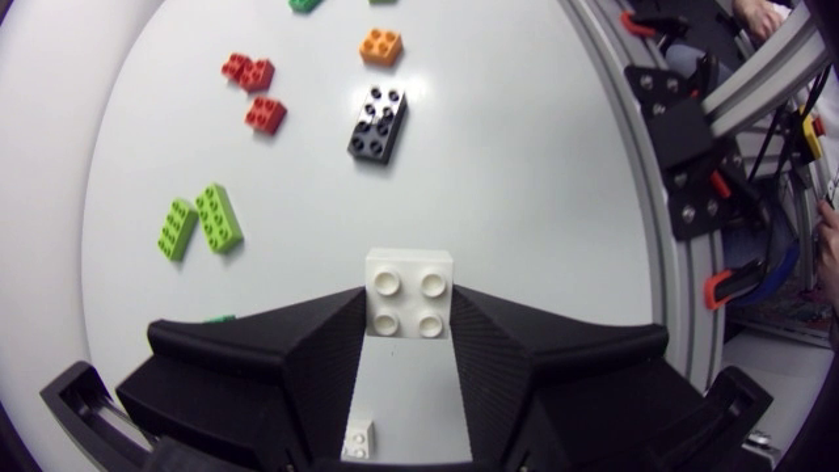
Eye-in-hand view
<question>Would a 0.08 m slot accommodate the black eight-stud plastic brick at pixel (376,125) widthwise? Write 1 for yes and 0 for no.</question>
<answer>1</answer>
<question>Is the white square four-stud plastic brick at pixel (409,295) nearer to the camera than the black eight-stud plastic brick at pixel (376,125), or the other way round? Answer in a sentence.</question>
<answer>The closer one is the white square four-stud plastic brick.</answer>
<question>Now determine: the orange square plastic brick at pixel (380,47) or the smaller white brick at pixel (357,439), which is farther from the camera? Tell me briefly.</question>
<answer>the orange square plastic brick</answer>
<question>Tell me how far into the scene the worktop at pixel (526,197) sits, measured from the camera. Answer in a sentence.</question>
<answer>It's about 0.224 m away.</answer>
